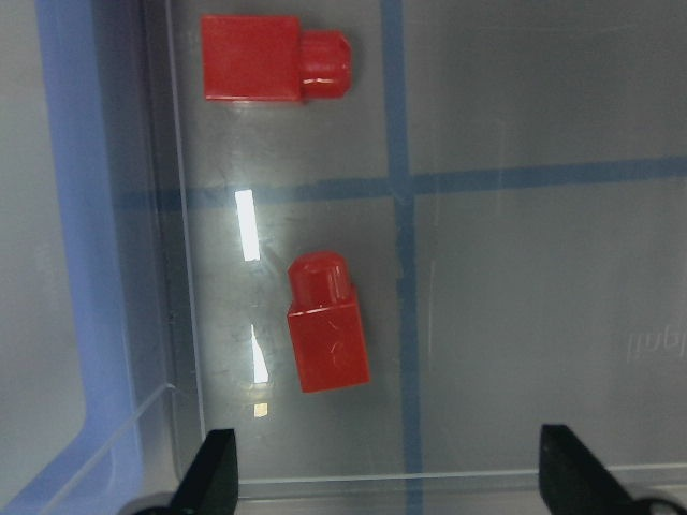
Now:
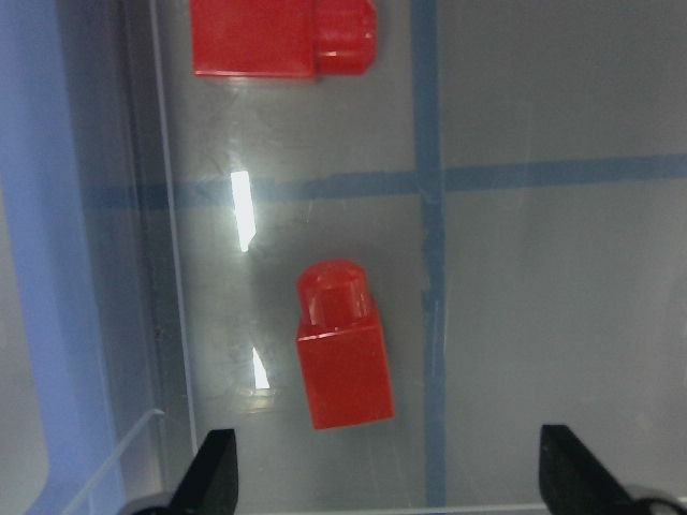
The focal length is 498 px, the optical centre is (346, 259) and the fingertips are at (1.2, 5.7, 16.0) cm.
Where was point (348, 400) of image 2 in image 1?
[330, 366]
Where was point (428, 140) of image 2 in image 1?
[399, 150]
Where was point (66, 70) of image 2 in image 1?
[102, 98]
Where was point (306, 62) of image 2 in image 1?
[294, 88]
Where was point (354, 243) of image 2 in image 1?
[338, 237]
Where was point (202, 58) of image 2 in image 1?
[211, 85]
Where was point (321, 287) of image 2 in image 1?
[307, 271]
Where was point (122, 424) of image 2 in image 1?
[141, 391]
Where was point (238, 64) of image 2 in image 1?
[240, 90]
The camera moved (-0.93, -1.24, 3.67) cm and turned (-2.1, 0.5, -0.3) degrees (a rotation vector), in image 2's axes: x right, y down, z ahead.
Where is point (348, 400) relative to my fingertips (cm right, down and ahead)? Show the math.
Same point in image 1: (330, 366)
Lens distortion: small
Corrected for the turn = (330, 366) rotated by (2.1, -0.5, 0.3) degrees = (325, 347)
Disparity in y = 347 - 400 = -53 px
Pixels from centre = 347 - 259 = 88 px
Depth = (focal length * move down - pixels from centre * move ahead) / disparity = (498 * (-1.24) - 88 * 3.67) / (-53) = (-617.52 - 322.96) / (-53) = -940.48 / (-53) = 17.7 cm
Right of the camera = (x - centre x) * depth / focal length = (348 - 346) * 17.7 / 498 = 0.1 cm
Down from the camera = (y - centre y) * depth / focal length = (400 - 259) * 17.7 / 498 = 5.0 cm
From the fingertips = (right, down, depth) - fingertips = (0.1, 5.0, 17.7) - (1.2, 5.7, 16.0) = (-1.1, -0.7, 1.7) cm
Between the fingers? no
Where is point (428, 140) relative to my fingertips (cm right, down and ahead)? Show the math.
Same point in image 1: (399, 150)
Lens distortion: small
Corrected for the turn = (399, 150) rotated by (2.1, -0.5, 0.3) degrees = (396, 131)
Disparity in x = 396 - 428 = -32 px
Pixels from centre = 396 - 346 = 50 px
Depth = (focal length * move right - pixels from centre * move ahead) / disparity = (498 * (-0.93) - 50 * 3.67) / (-32) = (-463.14 - 183.5) / (-32) = -646.64 / (-32) = 20.2 cm
Right of the camera = (x - centre x) * depth / focal length = (428 - 346) * 20.2 / 498 = 3.3 cm
Down from the camera = (y - centre y) * depth / focal length = (140 - 259) * 20.2 / 498 = -4.8 cm
From the fingertips = (right, down, depth) - fingertips = (3.3, -4.8, 20.2) - (1.2, 5.7, 16.0) = (2.1, -10.5, 4.2) cm
Between the fingers? no
